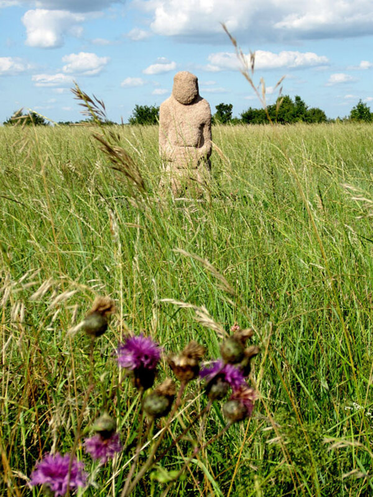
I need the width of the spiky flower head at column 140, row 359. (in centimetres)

4.2 cm.

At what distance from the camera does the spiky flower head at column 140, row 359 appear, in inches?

27.5 in.

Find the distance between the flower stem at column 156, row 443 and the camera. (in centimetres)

67.9 cm.

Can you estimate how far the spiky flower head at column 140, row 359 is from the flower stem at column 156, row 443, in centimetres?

8.2 cm.

